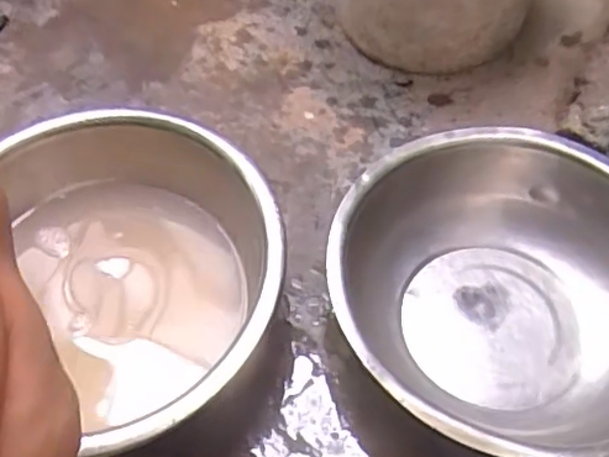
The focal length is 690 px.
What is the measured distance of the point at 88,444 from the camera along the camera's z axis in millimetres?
557

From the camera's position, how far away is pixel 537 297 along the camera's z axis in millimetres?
770

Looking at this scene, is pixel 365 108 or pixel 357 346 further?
pixel 365 108

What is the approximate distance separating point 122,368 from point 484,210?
442 mm

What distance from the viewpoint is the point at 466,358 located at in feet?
2.367

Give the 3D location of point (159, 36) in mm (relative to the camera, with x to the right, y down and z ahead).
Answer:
(-215, -285, 1015)

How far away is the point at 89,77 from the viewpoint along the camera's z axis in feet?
3.154

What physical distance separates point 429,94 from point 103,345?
0.539 metres

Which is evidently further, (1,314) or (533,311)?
(533,311)

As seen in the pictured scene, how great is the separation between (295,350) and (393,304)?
0.375 feet

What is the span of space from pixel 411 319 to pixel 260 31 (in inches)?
19.61

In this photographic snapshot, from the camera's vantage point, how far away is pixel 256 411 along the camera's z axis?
68.3 cm

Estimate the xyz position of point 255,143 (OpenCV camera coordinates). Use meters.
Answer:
(-0.066, -0.111, 0.903)

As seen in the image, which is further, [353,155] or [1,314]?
[353,155]

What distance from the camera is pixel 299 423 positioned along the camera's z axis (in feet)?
2.243

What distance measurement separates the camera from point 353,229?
0.701 m

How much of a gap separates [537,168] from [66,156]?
522 mm

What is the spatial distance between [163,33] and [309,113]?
0.272m

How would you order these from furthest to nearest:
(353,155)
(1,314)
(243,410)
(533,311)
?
(353,155) > (533,311) > (243,410) > (1,314)

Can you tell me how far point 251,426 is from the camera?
675mm

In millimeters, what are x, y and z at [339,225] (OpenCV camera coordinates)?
(32, -3, 674)

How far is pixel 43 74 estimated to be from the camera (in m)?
0.970

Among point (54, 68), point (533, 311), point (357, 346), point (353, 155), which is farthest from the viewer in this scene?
point (54, 68)
